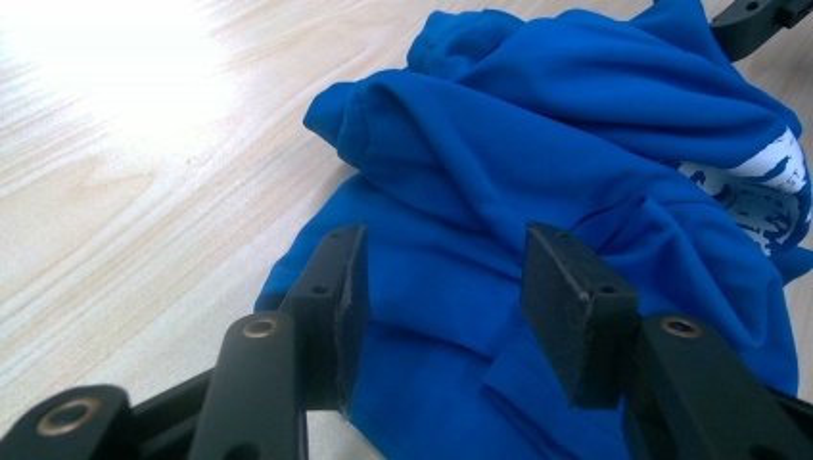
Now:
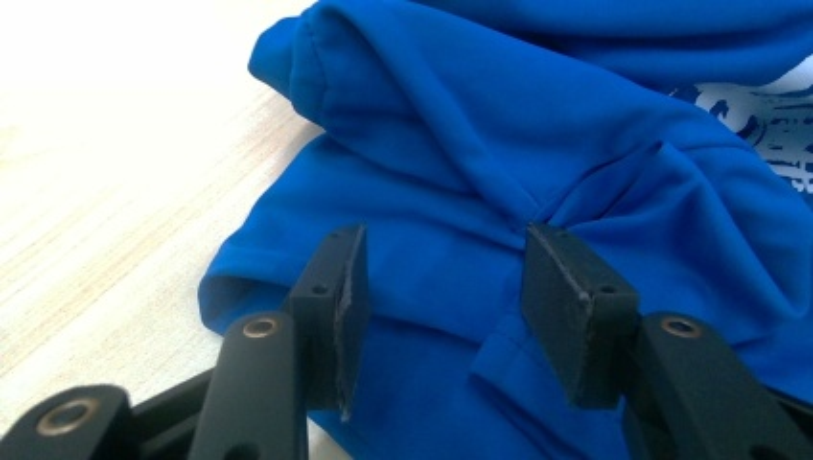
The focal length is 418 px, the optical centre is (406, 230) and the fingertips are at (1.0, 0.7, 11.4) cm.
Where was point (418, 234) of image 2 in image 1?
[440, 263]
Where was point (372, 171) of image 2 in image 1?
[400, 209]
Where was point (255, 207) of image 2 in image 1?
[299, 236]
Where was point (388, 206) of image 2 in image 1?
[415, 238]
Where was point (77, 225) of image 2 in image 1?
[147, 245]
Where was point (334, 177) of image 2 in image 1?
[369, 212]
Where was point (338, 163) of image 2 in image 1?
[371, 200]
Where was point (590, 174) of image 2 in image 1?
[586, 220]
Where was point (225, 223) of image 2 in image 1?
[273, 248]
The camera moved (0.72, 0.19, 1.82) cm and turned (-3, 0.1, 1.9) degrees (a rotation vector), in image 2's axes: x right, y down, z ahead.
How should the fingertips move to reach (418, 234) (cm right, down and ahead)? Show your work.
Same point in image 1: (440, 263)
Lens distortion: small
Without the rotation = (440, 263) rotated by (3, -0.1, -1.9) degrees = (440, 240)
Parallax in x = 440 - 418 = 22 px
Pixels from centre = 440 - 406 = 34 px
Depth = (focal length · move right - pixels from centre · move ahead) / parallax = (418 · 0.72 - 34 · 1.82) / 22 = (300.96 - 61.88) / 22 = 239.08 / 22 = 10.9 cm
Right of the camera = (x - centre x) · depth / focal length = (418 - 406) · 10.9 / 418 = 0.3 cm
Down from the camera = (y - centre y) · depth / focal length = (234 - 230) · 10.9 / 418 = 0.1 cm
From the fingertips = (right, down, depth) - fingertips = (0.3, 0.1, 10.9) - (1.0, 0.7, 11.4) = (-0.7, -0.6, -0.5) cm
Between the fingers? yes
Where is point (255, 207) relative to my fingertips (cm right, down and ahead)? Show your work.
Same point in image 1: (299, 236)
Lens distortion: small
Without the rotation = (299, 236) rotated by (3, -0.1, -1.9) degrees = (298, 218)
Parallax in x = 298 - 255 = 43 px
Pixels from centre = 298 - 406 = -108 px
Depth = (focal length · move right - pixels from centre · move ahead) / parallax = (418 · 0.72 - (-108) · 1.82) / 43 = (300.96 - (-196.56)) / 43 = 497.52 / 43 = 11.6 cm
Right of the camera = (x - centre x) · depth / focal length = (255 - 406) · 11.6 / 418 = -4.2 cm
Down from the camera = (y - centre y) · depth / focal length = (207 - 230) · 11.6 / 418 = -0.6 cm
From the fingertips = (right, down, depth) - fingertips = (-4.2, -0.6, 11.6) - (1.0, 0.7, 11.4) = (-5.2, -1.3, 0.2) cm
Between the fingers? no
